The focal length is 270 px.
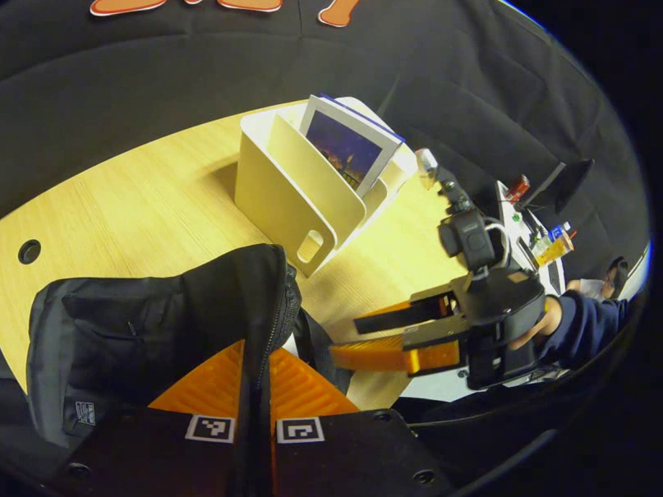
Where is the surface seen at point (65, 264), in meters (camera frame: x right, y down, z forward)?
(-0.436, 0.034, 0.271)

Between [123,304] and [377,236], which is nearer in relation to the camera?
[123,304]

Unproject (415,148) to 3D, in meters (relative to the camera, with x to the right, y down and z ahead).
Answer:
(0.471, -0.572, 1.248)

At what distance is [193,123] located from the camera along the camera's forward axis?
519 millimetres

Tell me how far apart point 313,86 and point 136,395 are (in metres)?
0.940

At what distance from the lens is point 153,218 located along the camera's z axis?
1.277 ft

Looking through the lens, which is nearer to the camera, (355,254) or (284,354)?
(284,354)

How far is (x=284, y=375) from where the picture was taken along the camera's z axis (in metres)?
0.104

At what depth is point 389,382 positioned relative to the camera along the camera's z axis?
1.330 ft

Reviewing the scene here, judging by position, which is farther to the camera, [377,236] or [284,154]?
[377,236]

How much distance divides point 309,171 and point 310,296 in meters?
0.233

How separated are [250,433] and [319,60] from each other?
86.6 centimetres

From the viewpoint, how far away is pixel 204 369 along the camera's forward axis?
0.311 ft

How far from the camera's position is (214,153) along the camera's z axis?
529 mm

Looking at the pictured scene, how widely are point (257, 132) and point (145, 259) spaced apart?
304 mm

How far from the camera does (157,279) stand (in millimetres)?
293

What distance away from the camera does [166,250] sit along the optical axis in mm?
371
